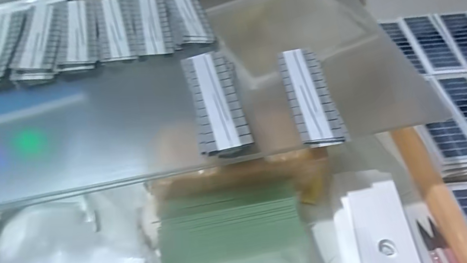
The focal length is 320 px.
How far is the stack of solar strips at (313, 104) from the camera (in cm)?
32.2
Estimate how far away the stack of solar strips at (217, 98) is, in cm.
31.0
